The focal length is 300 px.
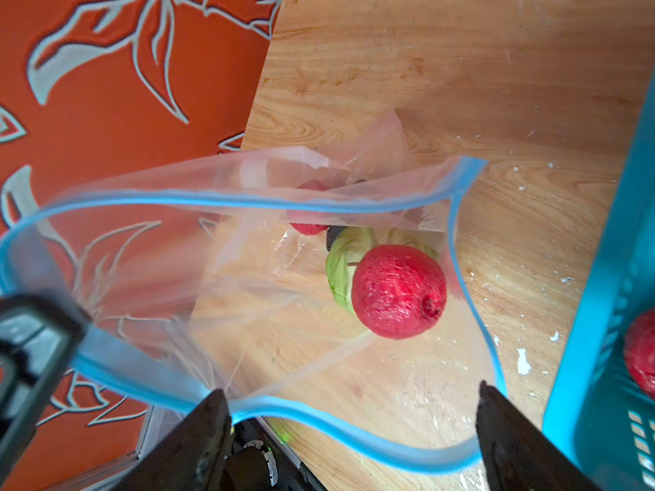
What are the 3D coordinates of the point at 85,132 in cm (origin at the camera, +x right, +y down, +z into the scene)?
(-32.4, -14.4, 42.6)

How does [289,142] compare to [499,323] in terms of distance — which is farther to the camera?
[289,142]

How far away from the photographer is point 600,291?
0.140m

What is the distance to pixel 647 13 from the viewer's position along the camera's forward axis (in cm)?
20.5

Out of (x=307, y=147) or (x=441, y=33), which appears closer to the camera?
(x=441, y=33)

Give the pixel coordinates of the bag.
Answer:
(261, 307)

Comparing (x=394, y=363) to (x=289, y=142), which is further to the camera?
(x=289, y=142)

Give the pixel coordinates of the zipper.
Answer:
(215,202)

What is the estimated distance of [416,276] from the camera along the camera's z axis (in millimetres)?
185

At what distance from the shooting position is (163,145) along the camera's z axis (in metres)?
0.497

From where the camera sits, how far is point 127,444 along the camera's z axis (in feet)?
2.072

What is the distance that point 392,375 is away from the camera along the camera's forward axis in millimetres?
319

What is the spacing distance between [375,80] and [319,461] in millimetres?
440

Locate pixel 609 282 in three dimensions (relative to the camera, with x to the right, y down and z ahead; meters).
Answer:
(0.142, 0.018, 0.138)

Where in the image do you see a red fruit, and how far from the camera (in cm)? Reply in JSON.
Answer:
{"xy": [398, 290], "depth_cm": 18.5}

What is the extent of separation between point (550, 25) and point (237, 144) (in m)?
0.501

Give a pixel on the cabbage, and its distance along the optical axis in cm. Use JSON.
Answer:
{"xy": [341, 260], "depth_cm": 28.1}

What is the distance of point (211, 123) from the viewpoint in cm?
53.5

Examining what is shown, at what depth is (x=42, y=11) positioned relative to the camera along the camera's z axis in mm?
362

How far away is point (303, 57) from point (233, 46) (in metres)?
0.149

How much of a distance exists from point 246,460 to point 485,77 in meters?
0.495
